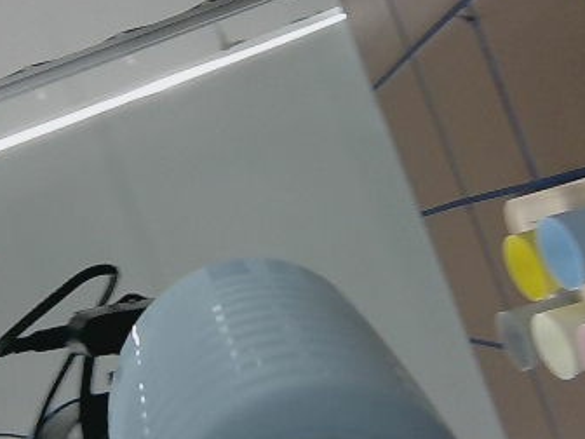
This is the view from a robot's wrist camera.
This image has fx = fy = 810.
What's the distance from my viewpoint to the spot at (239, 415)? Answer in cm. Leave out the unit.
13.6
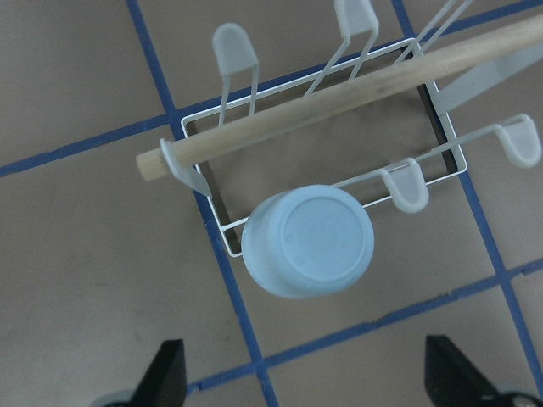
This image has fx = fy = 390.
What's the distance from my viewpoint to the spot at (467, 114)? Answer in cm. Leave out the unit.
36.5
